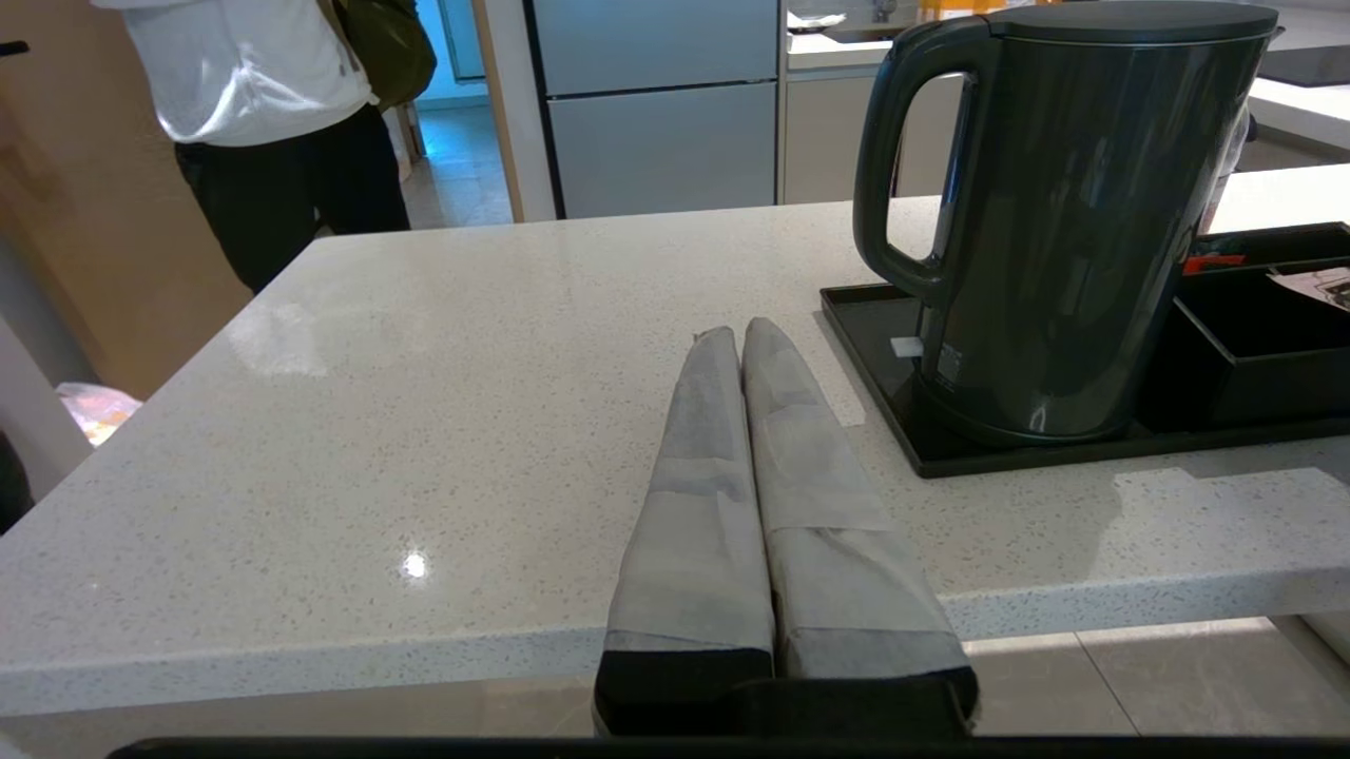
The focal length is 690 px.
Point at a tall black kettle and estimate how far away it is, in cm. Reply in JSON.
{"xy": [1064, 210], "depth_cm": 35.8}
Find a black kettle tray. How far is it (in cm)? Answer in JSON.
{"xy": [875, 370], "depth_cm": 52.0}
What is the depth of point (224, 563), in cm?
39.8
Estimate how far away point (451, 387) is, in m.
0.541
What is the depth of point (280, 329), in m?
0.637
